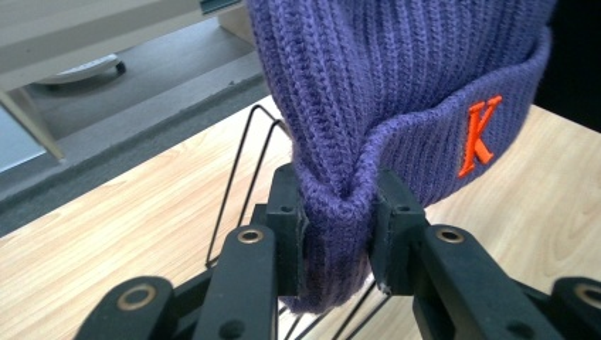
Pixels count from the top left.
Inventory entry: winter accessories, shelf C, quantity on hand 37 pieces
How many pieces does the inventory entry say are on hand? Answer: 37 pieces
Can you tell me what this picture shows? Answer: A dark gripper pinches a purple ribbed knit hat with an orange letter K above a light wood surface, with a black wire item behind it.
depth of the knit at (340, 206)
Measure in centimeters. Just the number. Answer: 8.2
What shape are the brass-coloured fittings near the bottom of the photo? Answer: Round, like rings
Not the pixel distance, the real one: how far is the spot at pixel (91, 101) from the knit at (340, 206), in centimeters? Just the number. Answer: 177.7
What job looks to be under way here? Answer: A gripper is picking up or moving a knit hat.
